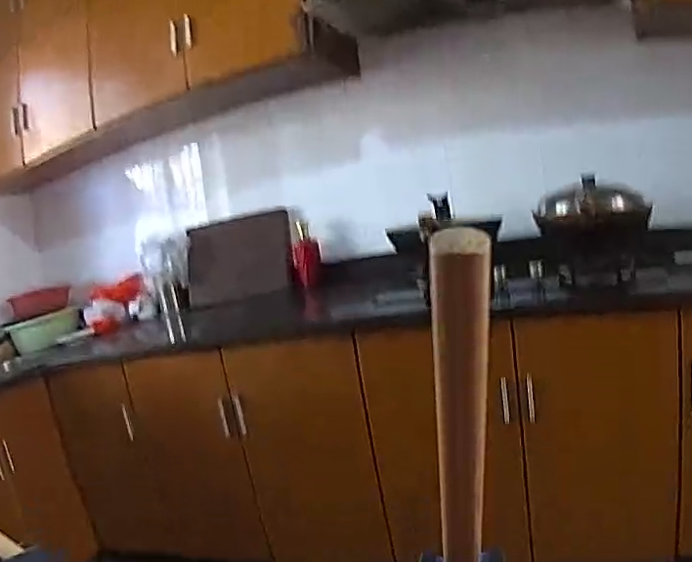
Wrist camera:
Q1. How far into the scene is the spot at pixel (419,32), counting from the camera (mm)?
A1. 1825

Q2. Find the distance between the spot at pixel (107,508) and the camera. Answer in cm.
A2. 183.7

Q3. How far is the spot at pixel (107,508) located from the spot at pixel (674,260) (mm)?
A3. 1952

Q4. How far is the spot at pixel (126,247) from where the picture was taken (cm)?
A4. 234.0

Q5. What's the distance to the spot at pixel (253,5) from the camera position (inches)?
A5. 63.4

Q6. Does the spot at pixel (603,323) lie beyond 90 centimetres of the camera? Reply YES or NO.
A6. YES

